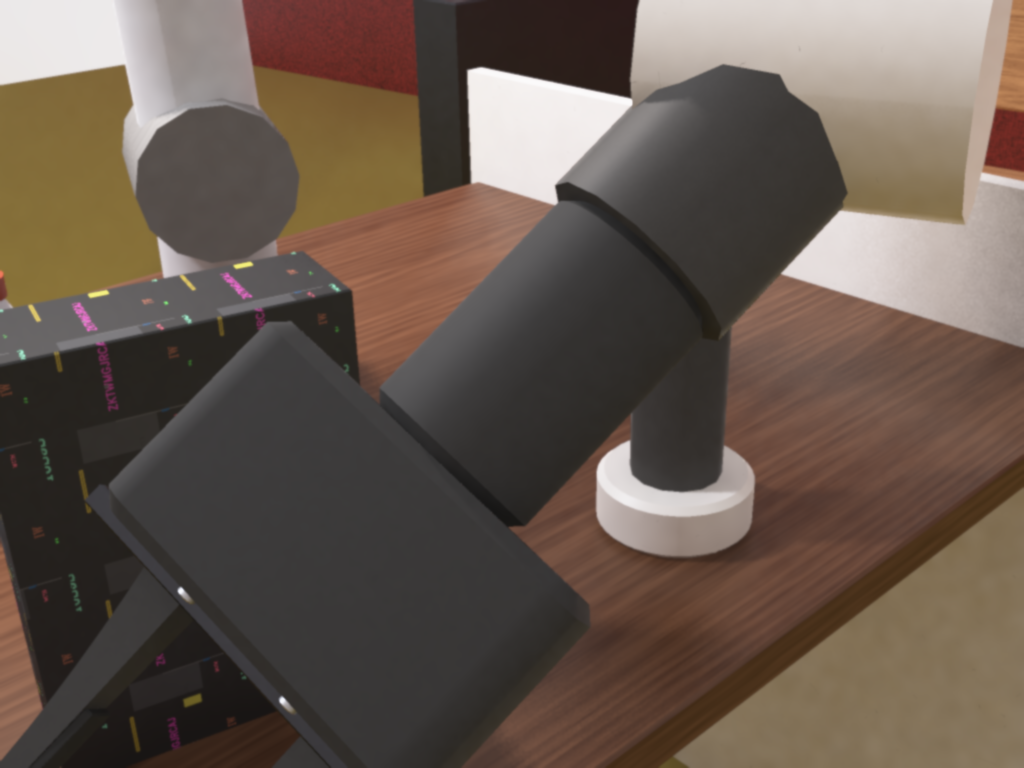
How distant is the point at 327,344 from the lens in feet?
1.726

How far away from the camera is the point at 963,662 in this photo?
1.090 meters

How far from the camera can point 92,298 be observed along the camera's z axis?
1.699ft

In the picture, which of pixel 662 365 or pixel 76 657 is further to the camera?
pixel 76 657

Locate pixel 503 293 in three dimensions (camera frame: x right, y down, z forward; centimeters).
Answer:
(-0.2, -2.1, 27.6)

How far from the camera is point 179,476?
270 mm

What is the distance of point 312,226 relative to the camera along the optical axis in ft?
10.668

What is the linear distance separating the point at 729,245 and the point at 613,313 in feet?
0.100

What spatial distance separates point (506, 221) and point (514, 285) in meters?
0.987

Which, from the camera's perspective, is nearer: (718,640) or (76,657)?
(76,657)

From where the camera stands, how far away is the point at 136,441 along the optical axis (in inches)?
19.63

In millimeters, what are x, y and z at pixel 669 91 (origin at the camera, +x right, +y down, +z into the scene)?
(37, -68, 282)

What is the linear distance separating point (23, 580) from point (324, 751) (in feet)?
0.920

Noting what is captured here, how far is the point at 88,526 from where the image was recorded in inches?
19.78

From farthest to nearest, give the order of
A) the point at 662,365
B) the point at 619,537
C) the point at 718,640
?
1. the point at 619,537
2. the point at 718,640
3. the point at 662,365

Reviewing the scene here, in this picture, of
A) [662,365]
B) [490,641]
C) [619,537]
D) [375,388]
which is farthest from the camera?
[375,388]

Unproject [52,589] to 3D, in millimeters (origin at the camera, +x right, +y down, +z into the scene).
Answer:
(-192, 86, 505)

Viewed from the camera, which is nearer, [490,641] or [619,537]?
[490,641]

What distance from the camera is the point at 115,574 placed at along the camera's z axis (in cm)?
51.7

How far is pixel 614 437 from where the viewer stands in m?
0.832

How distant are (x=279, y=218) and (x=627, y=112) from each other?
519 mm

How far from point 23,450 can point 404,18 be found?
4278 millimetres

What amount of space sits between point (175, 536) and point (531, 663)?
83 millimetres
